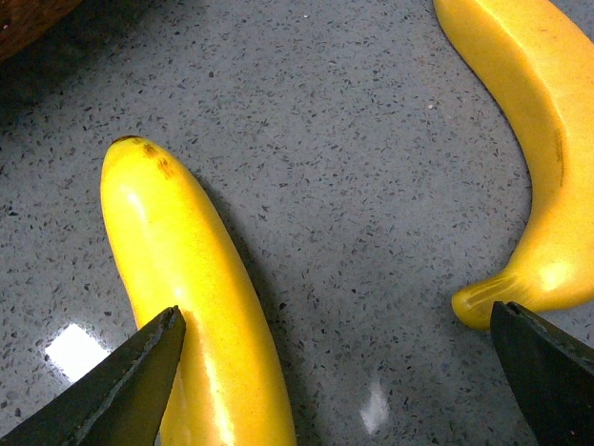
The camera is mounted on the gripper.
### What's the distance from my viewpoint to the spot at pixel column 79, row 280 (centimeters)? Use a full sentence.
Looking through the camera, the spot at pixel column 79, row 280 is about 14.1 centimeters away.

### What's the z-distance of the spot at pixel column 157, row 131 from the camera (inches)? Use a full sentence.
Along the camera's viewing axis, the spot at pixel column 157, row 131 is 6.6 inches out.

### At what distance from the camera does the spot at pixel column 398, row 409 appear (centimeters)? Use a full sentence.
The spot at pixel column 398, row 409 lies at roughly 13.2 centimeters from the camera.

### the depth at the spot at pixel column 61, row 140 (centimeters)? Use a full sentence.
Looking through the camera, the spot at pixel column 61, row 140 is about 16.2 centimeters away.

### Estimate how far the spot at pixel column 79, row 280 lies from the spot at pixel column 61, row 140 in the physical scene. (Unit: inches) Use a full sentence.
Measured point to point, the spot at pixel column 61, row 140 and the spot at pixel column 79, row 280 are 2.5 inches apart.

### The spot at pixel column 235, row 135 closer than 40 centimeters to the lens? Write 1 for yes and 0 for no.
1

